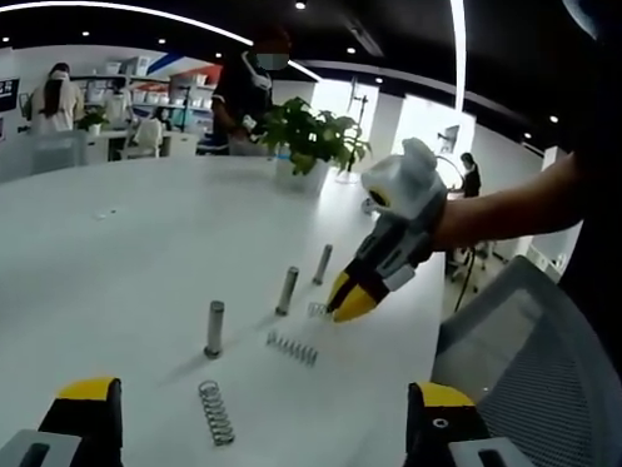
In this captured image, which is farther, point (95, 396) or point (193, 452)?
point (193, 452)

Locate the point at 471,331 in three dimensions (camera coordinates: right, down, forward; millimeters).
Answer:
(235, 129, 310)

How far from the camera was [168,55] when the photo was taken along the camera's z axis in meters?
3.69

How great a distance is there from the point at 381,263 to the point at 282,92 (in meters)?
6.08

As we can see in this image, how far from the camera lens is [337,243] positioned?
1.766ft

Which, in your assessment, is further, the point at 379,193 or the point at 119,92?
the point at 119,92

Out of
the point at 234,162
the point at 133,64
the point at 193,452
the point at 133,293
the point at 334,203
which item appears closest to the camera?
the point at 193,452

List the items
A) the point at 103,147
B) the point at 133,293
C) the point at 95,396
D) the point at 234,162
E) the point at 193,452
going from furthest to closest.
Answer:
1. the point at 103,147
2. the point at 234,162
3. the point at 133,293
4. the point at 193,452
5. the point at 95,396

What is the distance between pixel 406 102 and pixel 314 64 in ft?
6.74

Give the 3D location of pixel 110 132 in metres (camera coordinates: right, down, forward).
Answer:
(-2.181, -1.238, 2.198)

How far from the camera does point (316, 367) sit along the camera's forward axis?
0.743ft

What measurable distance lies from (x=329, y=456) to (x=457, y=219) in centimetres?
24.6

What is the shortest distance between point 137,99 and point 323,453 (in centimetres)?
528.8

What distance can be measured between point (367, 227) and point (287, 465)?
2.079 ft

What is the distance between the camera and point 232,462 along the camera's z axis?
0.12 m

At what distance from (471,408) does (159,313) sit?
269 mm

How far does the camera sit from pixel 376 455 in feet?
0.49

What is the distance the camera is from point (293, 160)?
86.0cm

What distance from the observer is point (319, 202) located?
2.754 ft

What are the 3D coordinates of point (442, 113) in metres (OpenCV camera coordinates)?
(2.427, -2.188, 4.010)

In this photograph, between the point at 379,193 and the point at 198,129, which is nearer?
the point at 379,193

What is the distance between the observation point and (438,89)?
155.94 inches

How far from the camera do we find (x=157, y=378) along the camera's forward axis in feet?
0.53
